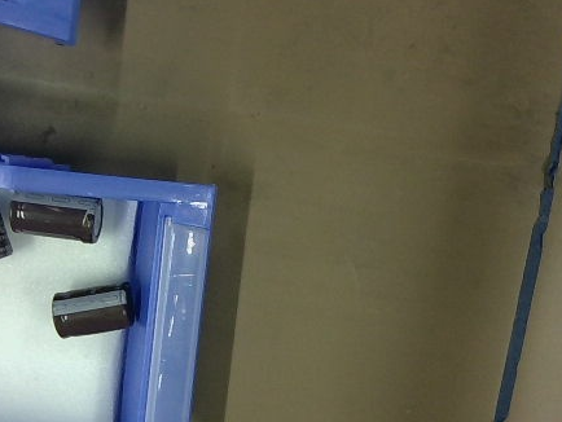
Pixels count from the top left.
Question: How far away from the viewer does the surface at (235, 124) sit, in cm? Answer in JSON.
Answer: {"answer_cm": 41.7}

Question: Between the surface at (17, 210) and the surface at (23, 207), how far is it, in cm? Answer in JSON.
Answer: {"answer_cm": 0.4}

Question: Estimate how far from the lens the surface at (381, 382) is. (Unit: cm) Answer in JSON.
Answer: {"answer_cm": 43.9}

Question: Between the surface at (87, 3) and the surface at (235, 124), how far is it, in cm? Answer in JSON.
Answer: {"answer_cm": 12.8}

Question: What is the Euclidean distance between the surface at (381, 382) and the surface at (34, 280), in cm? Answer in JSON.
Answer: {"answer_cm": 25.6}

